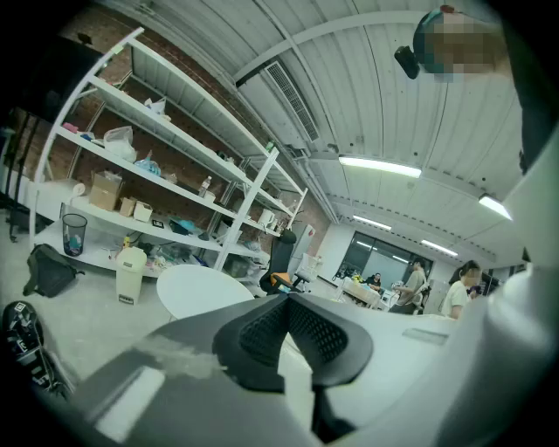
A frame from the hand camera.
The range from the camera to point column 225, row 232 is 1.79 m.
In camera coordinates, the table @ column 196, row 287 has a depth of 0.53 m.
The distance between the camera and point column 253, row 189 comes out to 1.50 m.
